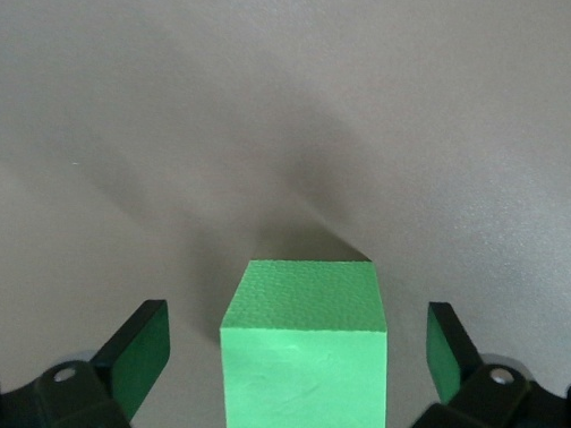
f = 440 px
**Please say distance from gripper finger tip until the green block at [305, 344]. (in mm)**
~9 mm

